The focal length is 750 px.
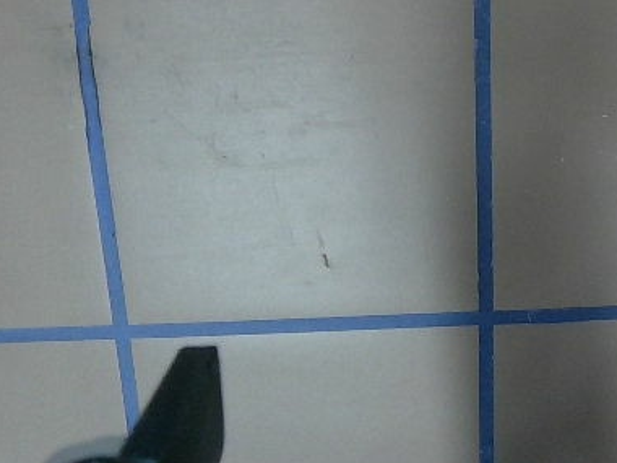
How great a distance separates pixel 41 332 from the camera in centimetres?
47.8

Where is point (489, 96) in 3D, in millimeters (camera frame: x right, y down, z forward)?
(100, -75, 406)

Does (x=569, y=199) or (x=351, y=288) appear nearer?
(x=569, y=199)

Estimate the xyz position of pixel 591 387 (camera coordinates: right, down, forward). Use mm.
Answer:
(173, 96, 454)

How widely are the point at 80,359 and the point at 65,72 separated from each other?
174 mm

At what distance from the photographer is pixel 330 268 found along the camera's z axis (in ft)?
1.468

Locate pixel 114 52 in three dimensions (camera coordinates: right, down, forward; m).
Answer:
(-0.106, -0.099, 0.420)

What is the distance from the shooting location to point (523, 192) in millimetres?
421

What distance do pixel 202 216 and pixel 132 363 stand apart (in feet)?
0.342

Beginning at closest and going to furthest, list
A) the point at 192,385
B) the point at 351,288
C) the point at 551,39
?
the point at 192,385, the point at 551,39, the point at 351,288

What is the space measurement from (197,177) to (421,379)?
0.181 metres

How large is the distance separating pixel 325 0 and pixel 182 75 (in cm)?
9.0

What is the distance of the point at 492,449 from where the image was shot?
474 mm

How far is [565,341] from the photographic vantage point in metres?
0.447

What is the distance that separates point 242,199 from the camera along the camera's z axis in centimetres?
43.9

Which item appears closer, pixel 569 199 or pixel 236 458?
pixel 569 199

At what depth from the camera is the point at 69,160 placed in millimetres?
442

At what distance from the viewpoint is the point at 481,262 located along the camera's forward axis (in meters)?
0.437

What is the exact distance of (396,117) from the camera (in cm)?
41.6

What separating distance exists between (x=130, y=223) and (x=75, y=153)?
0.164 feet

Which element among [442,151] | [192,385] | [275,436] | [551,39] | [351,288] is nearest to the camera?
[192,385]

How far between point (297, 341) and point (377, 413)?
68mm

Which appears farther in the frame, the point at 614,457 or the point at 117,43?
the point at 614,457
